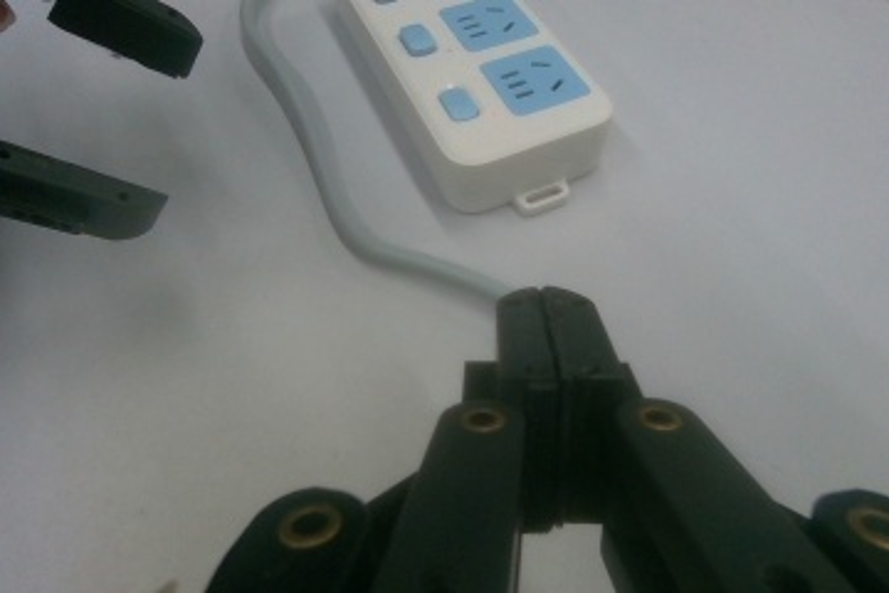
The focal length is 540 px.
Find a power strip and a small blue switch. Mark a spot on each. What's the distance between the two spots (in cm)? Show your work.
Power strip: pixel (500, 105), depth ≈ 20.6 cm
Small blue switch: pixel (416, 38), depth ≈ 22.2 cm
Gap in the image plane ≈ 4.8 cm
Depth gap = 22.2 - 20.6 = 1.6 cm
Distance = √(gap in the image plane² + depth gap²) = √(4.8² + 1.6²) = 5.1 cm
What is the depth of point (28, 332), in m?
0.18
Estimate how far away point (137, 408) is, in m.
0.17
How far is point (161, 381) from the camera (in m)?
0.18
